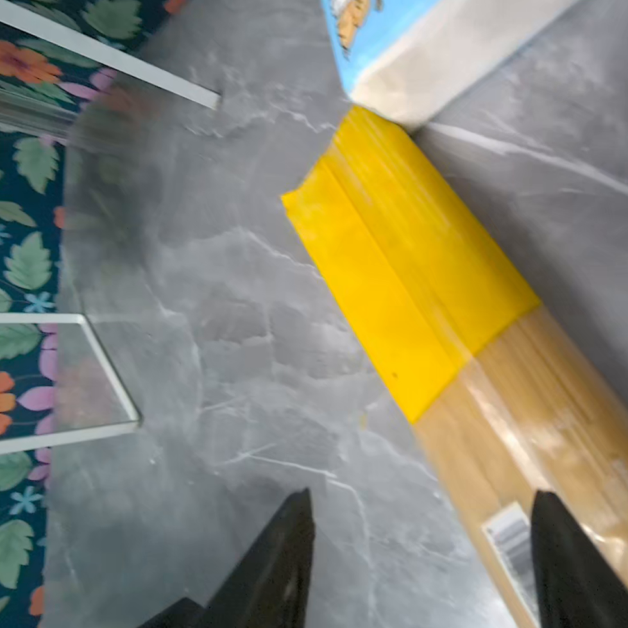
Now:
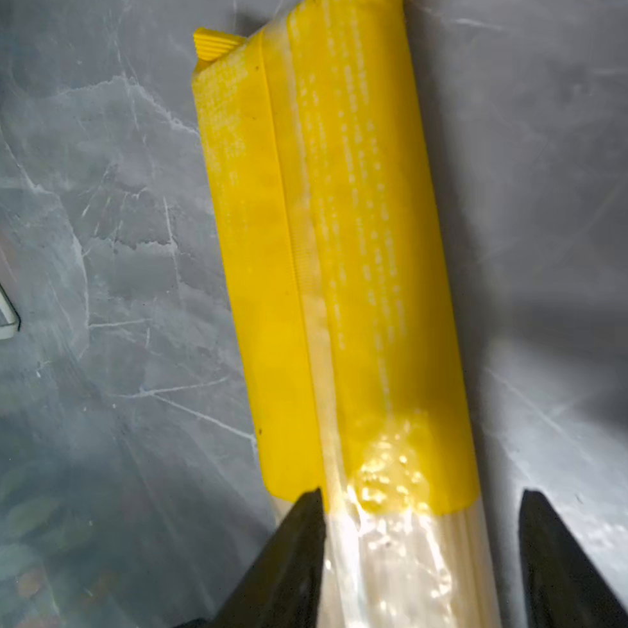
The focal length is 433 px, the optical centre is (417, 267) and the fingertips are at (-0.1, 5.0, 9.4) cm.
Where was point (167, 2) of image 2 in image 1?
[271, 179]
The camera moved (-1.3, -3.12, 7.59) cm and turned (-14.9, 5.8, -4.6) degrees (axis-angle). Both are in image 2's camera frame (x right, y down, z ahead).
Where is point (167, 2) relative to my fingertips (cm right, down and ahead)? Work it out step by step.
Same point in image 1: (271, 179)
Lens distortion: small
With the camera's turn undone = (271, 179) rotated by (14.9, -5.8, 4.6) degrees = (216, 30)
Parallax in x = 216 - 167 = 49 px
Pixels from centre = 216 - 417 = -201 px
Depth = (focal length * move right - pixels from centre * move ahead) / parallax = (433 * (-1.3) - (-201) * 7.59) / 49 = (-562.9 - (-1525.59)) / 49 = 962.69 / 49 = 19.6 cm
Right of the camera ~ -11.4 cm
Down from the camera ~ -11.3 cm
Offset = (right, down, depth) - fingertips = (-11.4, -11.3, 19.6) - (-0.1, 5.0, 9.4) = (-11.3, -16.3, 10.2) cm
Between the fingers? no
